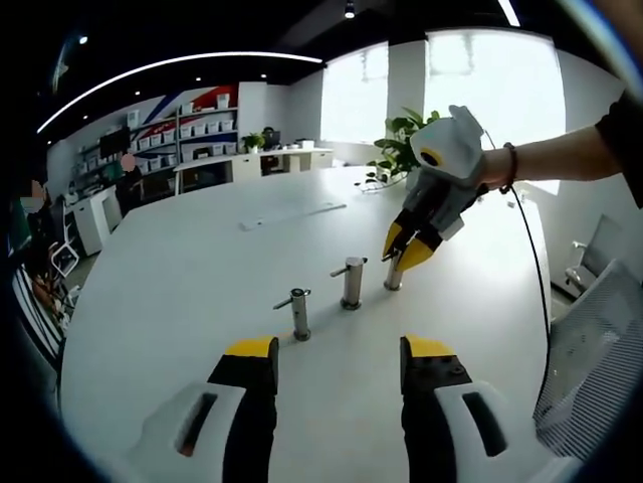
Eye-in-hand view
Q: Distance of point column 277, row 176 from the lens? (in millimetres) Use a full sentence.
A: Point column 277, row 176 sits 1024 millimetres from the camera.
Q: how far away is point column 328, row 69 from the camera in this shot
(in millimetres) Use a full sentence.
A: The estimated depth of point column 328, row 69 from the camera is 3416 millimetres.
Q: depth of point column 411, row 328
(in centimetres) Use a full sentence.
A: The estimated depth of point column 411, row 328 from the camera is 22.9 centimetres.
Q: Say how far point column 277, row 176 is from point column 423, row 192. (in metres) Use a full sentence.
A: The distance from point column 277, row 176 to point column 423, row 192 is 0.922 metres.
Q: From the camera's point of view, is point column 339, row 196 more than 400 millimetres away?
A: Yes.
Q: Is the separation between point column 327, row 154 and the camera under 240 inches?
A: Yes.
